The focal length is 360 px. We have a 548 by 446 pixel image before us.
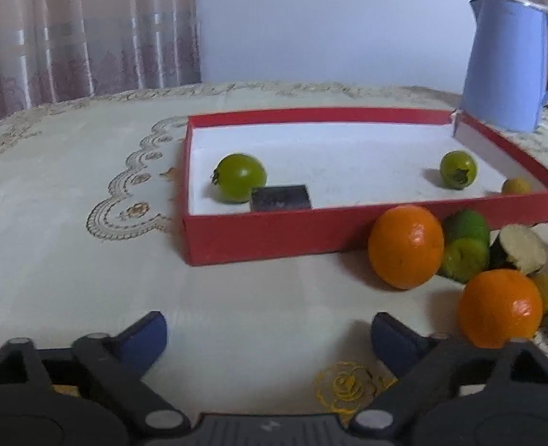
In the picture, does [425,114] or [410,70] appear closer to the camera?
[425,114]

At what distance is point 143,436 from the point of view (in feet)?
0.184

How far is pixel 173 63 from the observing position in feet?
3.981

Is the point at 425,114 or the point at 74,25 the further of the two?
the point at 74,25

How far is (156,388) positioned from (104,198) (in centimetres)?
18.3

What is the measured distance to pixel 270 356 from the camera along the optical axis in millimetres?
147

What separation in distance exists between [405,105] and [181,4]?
1.014 m

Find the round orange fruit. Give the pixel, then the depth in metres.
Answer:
[406,246], 0.167 metres

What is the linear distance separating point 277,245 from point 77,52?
3.035 ft

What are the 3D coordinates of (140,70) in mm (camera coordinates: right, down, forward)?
(-452, -517, 1080)

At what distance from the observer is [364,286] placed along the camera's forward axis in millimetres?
186

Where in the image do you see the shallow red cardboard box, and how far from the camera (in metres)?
(280, 233), 0.192 metres

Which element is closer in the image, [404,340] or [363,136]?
[404,340]

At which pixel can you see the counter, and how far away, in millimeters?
(40, 223), 234 millimeters

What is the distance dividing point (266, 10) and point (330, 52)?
26.8 cm

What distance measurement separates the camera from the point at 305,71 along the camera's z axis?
1.159m

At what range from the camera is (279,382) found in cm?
13.6

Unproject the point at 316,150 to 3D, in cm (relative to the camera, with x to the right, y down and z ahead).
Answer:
(4.0, -6.9, 33.6)

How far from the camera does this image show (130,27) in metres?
0.972

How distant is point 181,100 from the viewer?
0.527 m
